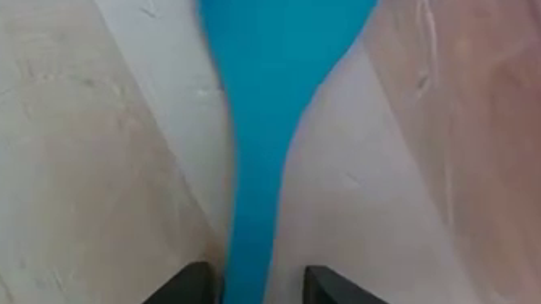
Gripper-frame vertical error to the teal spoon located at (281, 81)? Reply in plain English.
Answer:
About 4.0 centimeters up.
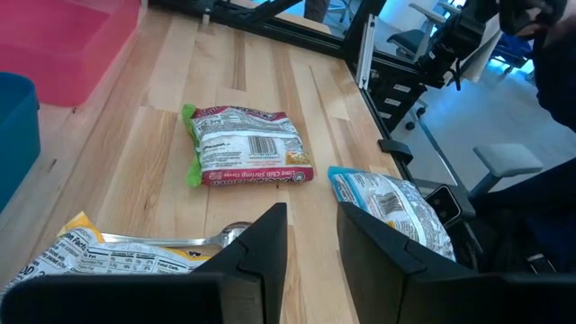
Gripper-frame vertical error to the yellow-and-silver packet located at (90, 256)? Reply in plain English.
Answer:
About 6.5 centimeters down.
